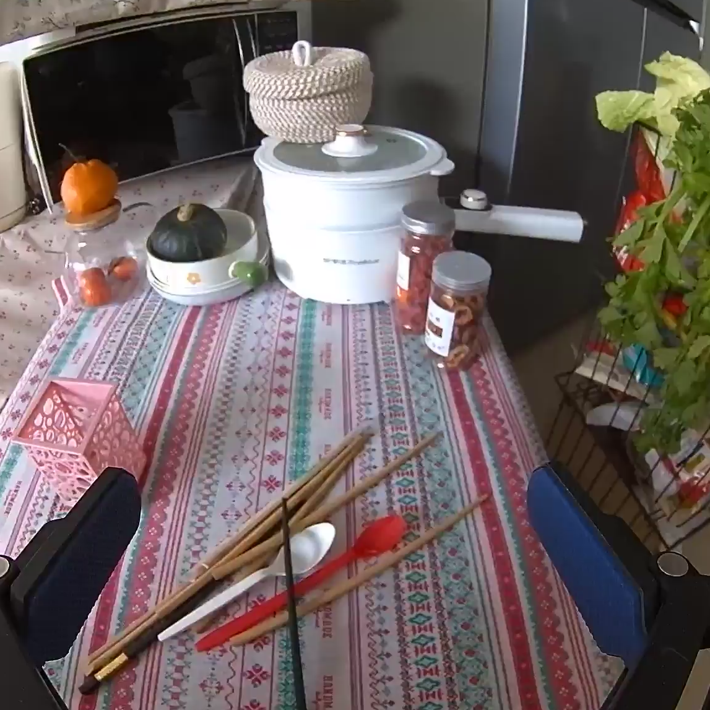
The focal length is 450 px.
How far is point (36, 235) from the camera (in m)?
0.64
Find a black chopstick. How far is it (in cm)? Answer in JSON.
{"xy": [285, 531], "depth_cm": 32.6}
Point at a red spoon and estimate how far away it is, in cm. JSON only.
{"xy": [382, 534], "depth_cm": 33.0}
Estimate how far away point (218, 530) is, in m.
0.34
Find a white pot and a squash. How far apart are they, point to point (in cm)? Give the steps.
White pot: pixel (333, 199), depth ≈ 47.5 cm
Squash: pixel (189, 232), depth ≈ 54.7 cm
Gap in the image plane ≈ 18.6 cm
Depth gap = 54.7 - 47.5 = 7.2 cm
Total distance = sqrt(gap in the image plane^2 + depth gap^2) = sqrt(18.6^2 + 7.2^2) = 19.9 cm
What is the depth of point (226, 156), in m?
0.73
